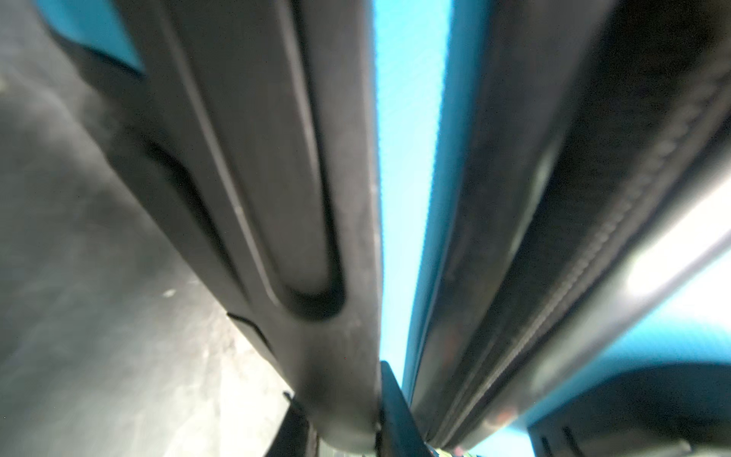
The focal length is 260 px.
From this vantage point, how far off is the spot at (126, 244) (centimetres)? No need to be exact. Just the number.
9

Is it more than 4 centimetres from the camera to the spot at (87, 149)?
yes

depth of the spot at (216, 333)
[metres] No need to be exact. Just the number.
0.13

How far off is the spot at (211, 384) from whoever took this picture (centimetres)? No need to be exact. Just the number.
13

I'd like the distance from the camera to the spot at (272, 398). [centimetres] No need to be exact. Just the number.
19

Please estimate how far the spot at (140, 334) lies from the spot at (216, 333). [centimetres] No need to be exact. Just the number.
4

